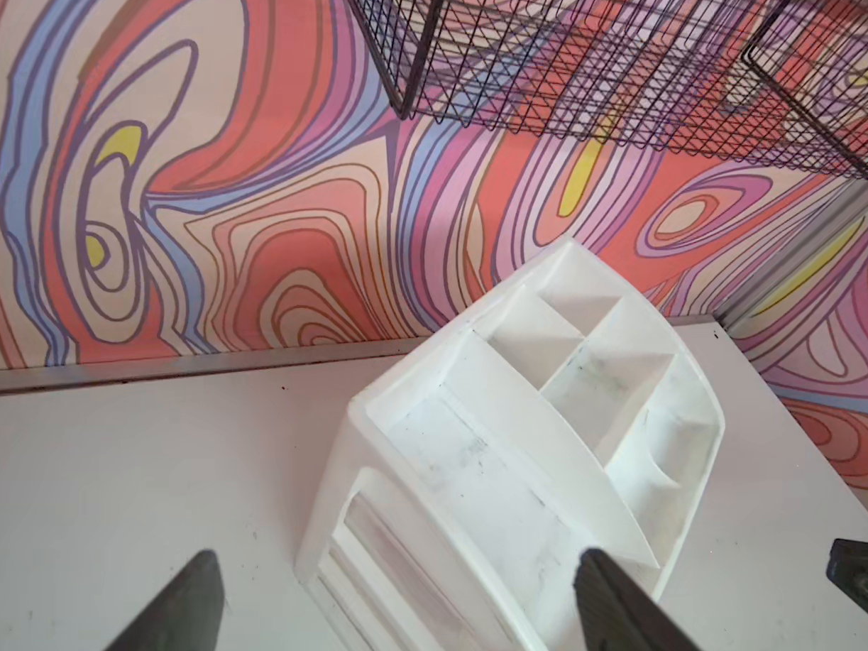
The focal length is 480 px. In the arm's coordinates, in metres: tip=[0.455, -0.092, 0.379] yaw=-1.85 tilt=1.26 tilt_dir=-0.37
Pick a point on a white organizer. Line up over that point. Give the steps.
White organizer: pixel (531, 444)
Spot straight below the gripper: below the image
Offset right in the image ≈ 0.119 m
Offset up in the image ≈ 0.116 m
Image right, in the arm's axes = (cos(yaw), sin(yaw)) = (cos(-1.85), sin(-1.85)) = (-0.276, -0.961)
Image up, in the arm's axes = (-sin(yaw), cos(yaw)) = (0.961, -0.276)
Move = offset right * image right + offset up * image up = 0.119 * (-0.276, -0.961) + 0.116 * (0.961, -0.276) = (0.079, -0.146) m
New position = tip + move = (0.455, -0.092) + (0.079, -0.146) = (0.534, -0.238) m
Length of the move = sqrt(0.079^2 + (-0.146)^2) = 0.166 m
Lined up before moving (within 0.02 m)? 0.166 >= 0.02, so no
